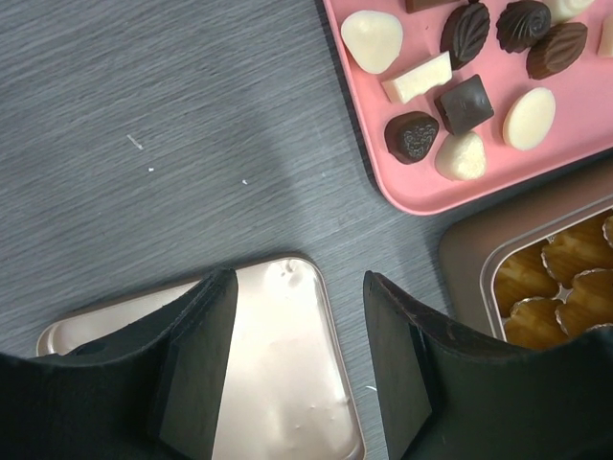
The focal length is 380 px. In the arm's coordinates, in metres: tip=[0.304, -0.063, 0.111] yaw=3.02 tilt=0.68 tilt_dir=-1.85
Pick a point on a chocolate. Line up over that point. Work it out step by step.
Chocolate: at (524, 23)
Where the gripper would land: (282, 229)
Error right in the picture ≈ 0.141 m
Error up in the picture ≈ 0.123 m
Picture right, in the arm's axes = (cos(yaw), sin(yaw)) = (cos(3.02), sin(3.02)) = (-0.993, 0.121)
Picture up, in the arm's axes = (-sin(yaw), cos(yaw)) = (-0.121, -0.993)
Move = error right × picture right + error up × picture up = 0.141 × (-0.993, 0.121) + 0.123 × (-0.121, -0.993) = (-0.155, -0.105) m
Goal = tip + move = (0.304, -0.063) + (-0.155, -0.105) = (0.149, -0.168) m
Distance to move = √((-0.155)² + (-0.105)²) = 0.187 m
Lined up already (within 0.02 m)? 0.187 ≥ 0.02, so no
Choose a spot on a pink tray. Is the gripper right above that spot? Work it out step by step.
Pink tray: at (581, 131)
Where the gripper would land: (282, 229)
Error right in the picture ≈ 0.204 m
Error up in the picture ≈ 0.063 m
Picture right, in the arm's axes = (cos(yaw), sin(yaw)) = (cos(3.02), sin(3.02)) = (-0.993, 0.121)
Picture up, in the arm's axes = (-sin(yaw), cos(yaw)) = (-0.121, -0.993)
Move = error right × picture right + error up × picture up = 0.204 × (-0.993, 0.121) + 0.063 × (-0.121, -0.993) = (-0.210, -0.038) m
Goal = tip + move = (0.304, -0.063) + (-0.210, -0.038) = (0.094, -0.101) m
Distance to move = √((-0.210)² + (-0.038)²) = 0.213 m
Lined up (within 0.02 m)? 0.213 ≥ 0.02, so no
